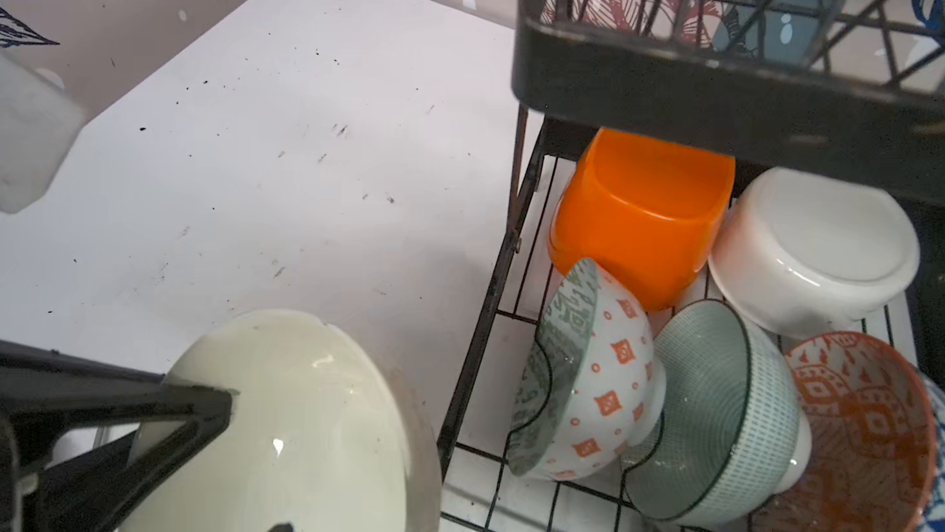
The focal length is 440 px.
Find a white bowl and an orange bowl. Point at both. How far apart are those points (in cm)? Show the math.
White bowl: at (812, 258), depth ≈ 26.0 cm
Orange bowl: at (644, 204), depth ≈ 25.0 cm
Difference across the image ≈ 10.8 cm
Depth difference = 26.0 − 25.0 = 1.0 cm
Distance = √(difference across the image² + depth difference²) = √(10.8² + 1.0²) = 10.8 cm
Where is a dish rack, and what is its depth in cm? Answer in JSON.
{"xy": [916, 133], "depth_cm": 7.5}
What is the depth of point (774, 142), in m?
0.085
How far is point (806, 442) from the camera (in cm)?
21.1
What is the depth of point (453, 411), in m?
0.232
